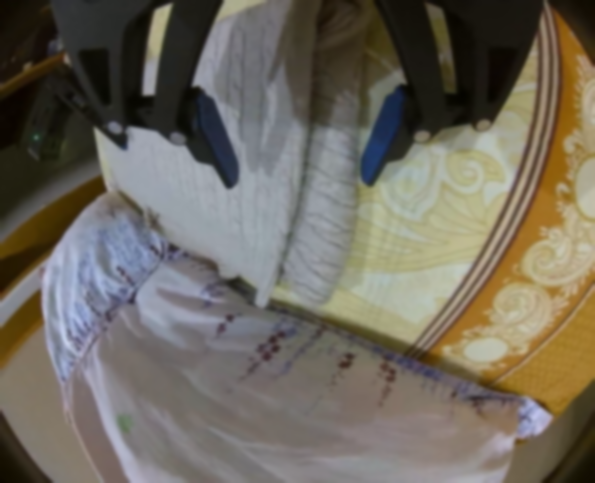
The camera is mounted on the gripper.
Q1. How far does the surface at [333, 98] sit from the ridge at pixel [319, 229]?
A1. ~0.072 m.

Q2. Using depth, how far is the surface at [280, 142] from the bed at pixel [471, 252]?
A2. ~0.121 m.

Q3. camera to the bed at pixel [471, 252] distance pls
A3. ~0.102 m.

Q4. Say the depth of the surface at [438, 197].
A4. ~0.101 m.

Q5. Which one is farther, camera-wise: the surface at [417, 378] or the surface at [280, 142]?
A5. The surface at [417, 378].

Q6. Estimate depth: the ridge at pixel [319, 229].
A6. ~0.131 m.

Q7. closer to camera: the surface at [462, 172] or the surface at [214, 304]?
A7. The surface at [462, 172].

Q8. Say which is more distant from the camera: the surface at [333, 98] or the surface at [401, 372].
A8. The surface at [401, 372].

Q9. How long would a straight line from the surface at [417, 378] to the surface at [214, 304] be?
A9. ~0.199 m.

